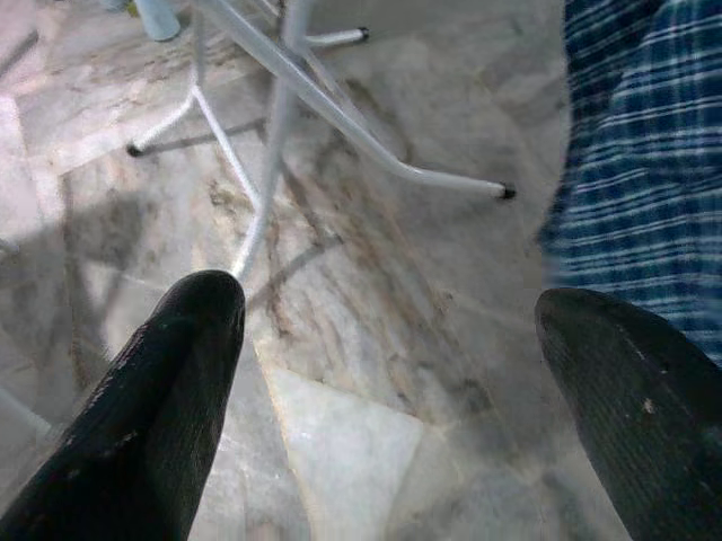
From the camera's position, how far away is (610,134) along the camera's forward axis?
289mm

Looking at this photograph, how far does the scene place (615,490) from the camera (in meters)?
0.074

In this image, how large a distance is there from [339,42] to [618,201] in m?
0.888

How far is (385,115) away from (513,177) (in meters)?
0.294

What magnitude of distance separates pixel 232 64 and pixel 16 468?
904mm

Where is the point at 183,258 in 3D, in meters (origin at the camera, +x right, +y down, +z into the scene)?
(-0.340, -0.020, 0.843)

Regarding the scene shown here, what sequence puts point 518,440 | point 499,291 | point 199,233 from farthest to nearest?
1. point 199,233
2. point 499,291
3. point 518,440

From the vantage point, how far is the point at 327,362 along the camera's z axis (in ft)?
2.386

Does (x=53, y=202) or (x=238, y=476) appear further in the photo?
(x=53, y=202)

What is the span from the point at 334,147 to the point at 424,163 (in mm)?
187

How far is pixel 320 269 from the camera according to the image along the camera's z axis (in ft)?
2.636

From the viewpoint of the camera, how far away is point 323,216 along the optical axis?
0.852m

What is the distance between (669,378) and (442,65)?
1043mm

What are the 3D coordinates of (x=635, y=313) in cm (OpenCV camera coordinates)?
(4.4, 0.7, 7.6)

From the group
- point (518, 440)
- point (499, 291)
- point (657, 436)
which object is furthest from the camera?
point (499, 291)

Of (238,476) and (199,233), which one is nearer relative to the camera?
(238,476)

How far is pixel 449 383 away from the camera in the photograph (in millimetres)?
695

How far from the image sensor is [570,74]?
0.345 m

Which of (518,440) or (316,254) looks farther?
(316,254)

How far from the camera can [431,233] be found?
816 mm

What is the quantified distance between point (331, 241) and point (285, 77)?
0.369 m

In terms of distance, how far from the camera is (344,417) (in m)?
0.687

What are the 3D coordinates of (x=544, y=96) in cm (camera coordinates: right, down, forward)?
(35.7, -35.0, 92.1)
